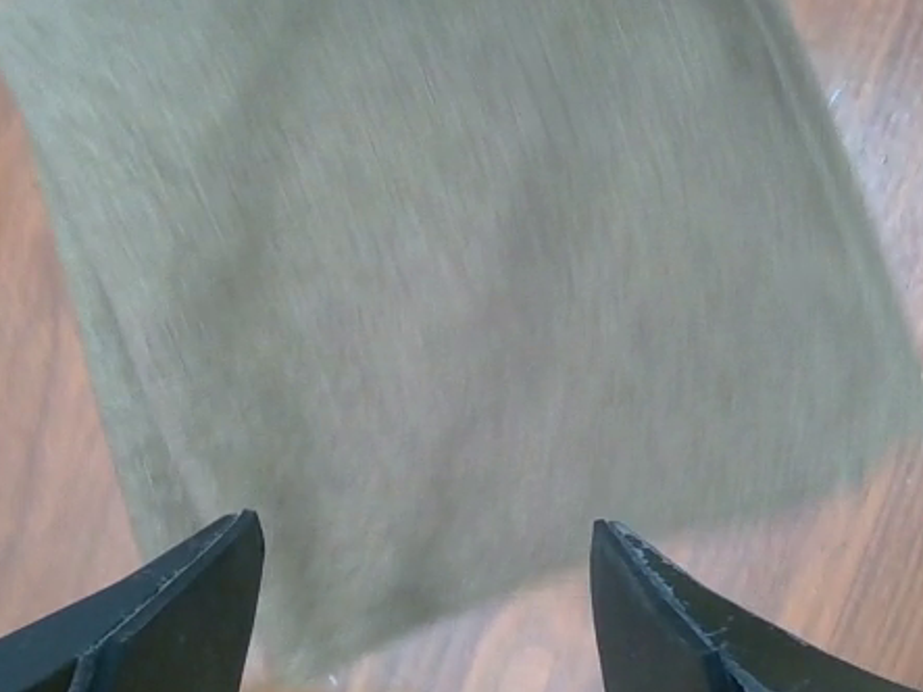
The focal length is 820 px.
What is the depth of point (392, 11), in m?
0.26
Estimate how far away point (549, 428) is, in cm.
27.0
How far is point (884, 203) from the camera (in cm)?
25.6
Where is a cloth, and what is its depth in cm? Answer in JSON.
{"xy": [469, 251], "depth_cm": 26.7}
